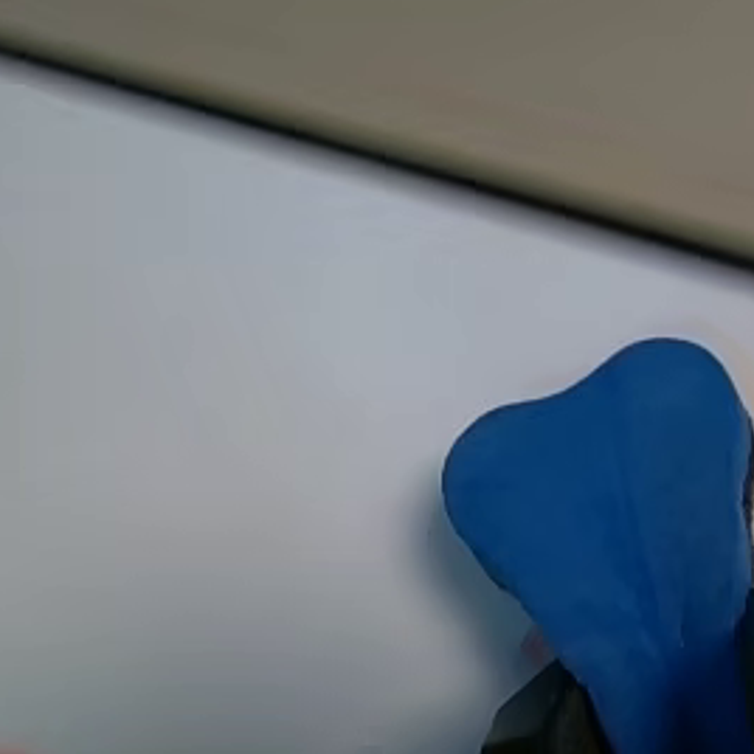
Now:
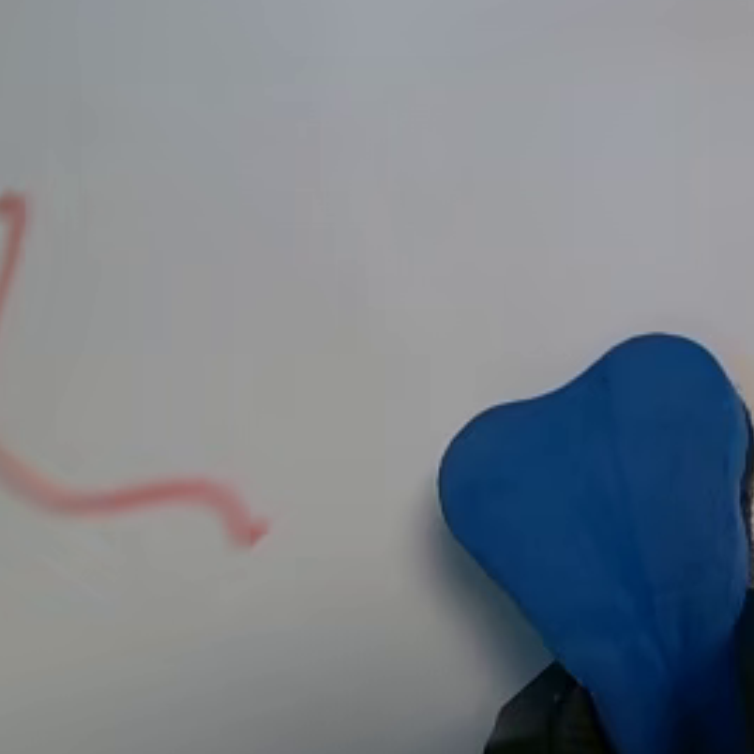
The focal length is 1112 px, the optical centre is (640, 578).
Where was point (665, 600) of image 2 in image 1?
moved
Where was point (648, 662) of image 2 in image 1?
moved
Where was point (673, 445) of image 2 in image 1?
moved
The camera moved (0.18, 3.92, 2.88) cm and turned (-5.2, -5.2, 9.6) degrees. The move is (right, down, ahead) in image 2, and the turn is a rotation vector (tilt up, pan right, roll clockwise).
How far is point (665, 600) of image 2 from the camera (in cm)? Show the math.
Same point in image 1: it moved, so can't triangulate
Depth ≈ 12.7 cm
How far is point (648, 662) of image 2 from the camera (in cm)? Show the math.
Same point in image 1: it moved, so can't triangulate
Depth ≈ 12.5 cm
